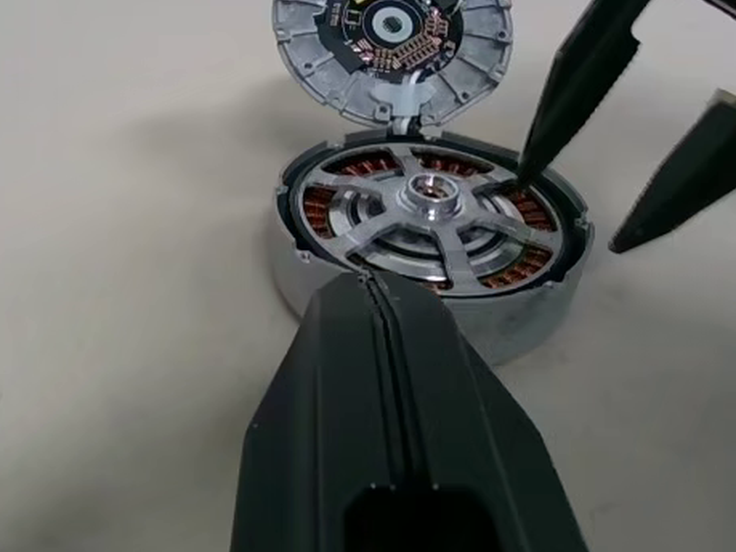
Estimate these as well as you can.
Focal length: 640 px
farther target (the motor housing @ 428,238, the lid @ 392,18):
the lid
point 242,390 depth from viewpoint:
15.5 centimeters
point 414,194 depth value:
18.1 centimeters
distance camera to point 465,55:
21.3 centimeters
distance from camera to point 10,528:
12.2 centimeters
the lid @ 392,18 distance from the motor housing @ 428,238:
8.4 centimeters
